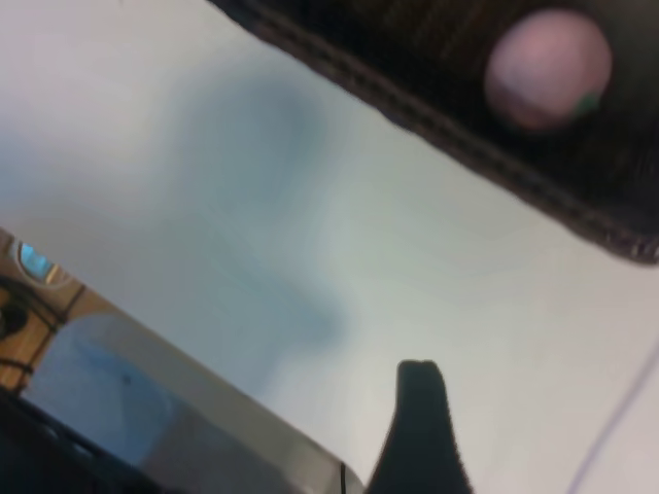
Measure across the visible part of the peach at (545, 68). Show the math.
True span: about 6.0 cm
Edges: (515, 23), (577, 116)
Span in pixels = sqrt((577 - 515)^2 + (116 - 23)^2) = 112 px
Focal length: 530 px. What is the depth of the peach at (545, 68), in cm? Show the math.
Distance from the camera = focal length * true span / span in pixels = 530 * 6.0 / 112 = 28.4 cm
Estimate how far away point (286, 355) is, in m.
0.385
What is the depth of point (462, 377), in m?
0.358
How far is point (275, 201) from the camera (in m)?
0.395
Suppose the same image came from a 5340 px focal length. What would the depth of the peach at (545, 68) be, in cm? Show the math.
Distance from the camera = focal length * true span / span in pixels = 5340 * 6.0 / 112 = 286.1 cm
